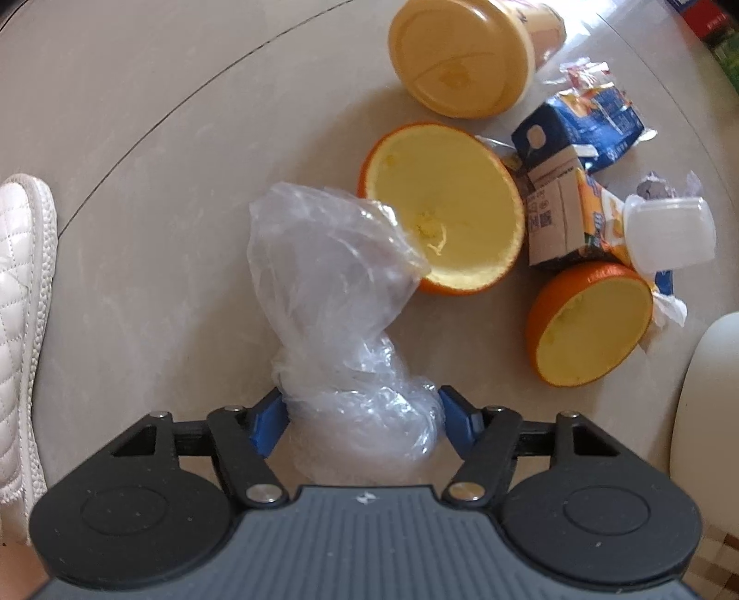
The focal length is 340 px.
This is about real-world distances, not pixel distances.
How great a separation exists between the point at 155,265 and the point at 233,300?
0.050 m

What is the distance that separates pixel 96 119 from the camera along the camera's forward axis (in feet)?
0.507

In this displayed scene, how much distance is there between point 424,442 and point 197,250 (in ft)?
0.460

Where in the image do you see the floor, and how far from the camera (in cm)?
(138, 184), 15.9 cm

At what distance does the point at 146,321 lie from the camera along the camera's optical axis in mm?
158

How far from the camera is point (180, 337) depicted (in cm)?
16.1

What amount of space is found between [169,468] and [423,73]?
202 mm

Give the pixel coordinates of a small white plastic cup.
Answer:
(664, 232)

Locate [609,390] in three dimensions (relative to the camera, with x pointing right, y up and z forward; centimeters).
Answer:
(16.4, -5.4, 19.0)

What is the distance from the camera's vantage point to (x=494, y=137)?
18.4cm

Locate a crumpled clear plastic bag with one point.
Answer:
(331,300)

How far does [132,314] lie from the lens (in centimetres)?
15.7

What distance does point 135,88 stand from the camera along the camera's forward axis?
0.522 ft

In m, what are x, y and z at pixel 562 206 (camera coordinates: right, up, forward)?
(0.095, 0.051, 0.145)

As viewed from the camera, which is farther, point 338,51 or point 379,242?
point 338,51

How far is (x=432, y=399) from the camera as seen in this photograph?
0.123 m

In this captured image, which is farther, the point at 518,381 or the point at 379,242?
the point at 518,381

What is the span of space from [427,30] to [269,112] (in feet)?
0.323

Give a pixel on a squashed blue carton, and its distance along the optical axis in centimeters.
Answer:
(569, 184), 14.0 centimeters

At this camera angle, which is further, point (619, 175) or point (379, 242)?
point (619, 175)

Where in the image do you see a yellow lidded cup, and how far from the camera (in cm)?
[455, 61], 13.8 cm

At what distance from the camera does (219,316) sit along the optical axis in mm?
164
